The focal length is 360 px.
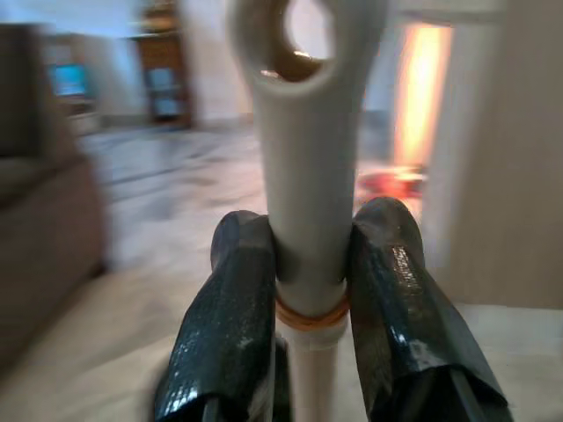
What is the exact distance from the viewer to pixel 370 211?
0.090 m

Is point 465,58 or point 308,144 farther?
point 465,58

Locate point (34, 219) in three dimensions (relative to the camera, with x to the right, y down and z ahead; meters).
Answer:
(-0.632, 0.020, 0.903)

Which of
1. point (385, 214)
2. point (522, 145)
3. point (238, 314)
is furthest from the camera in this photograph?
point (522, 145)

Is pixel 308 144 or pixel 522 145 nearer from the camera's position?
pixel 308 144

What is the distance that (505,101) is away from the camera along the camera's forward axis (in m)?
0.826

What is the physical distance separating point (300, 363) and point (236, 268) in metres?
0.062

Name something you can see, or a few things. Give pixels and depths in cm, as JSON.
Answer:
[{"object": "broom handle", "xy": [303, 158], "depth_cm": 7.1}]

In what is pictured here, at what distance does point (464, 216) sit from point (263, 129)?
39.92 inches

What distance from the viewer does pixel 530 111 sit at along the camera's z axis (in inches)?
32.44

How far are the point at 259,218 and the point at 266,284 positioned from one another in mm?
26

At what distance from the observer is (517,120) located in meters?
0.834

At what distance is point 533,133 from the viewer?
0.838 meters

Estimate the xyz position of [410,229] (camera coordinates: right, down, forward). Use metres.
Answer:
(0.030, 0.004, 0.085)

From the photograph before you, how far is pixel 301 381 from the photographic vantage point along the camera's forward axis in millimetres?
125

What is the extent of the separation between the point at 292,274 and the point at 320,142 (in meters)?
0.038

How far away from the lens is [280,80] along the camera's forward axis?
6.6 cm

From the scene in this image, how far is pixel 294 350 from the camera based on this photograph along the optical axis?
0.112m
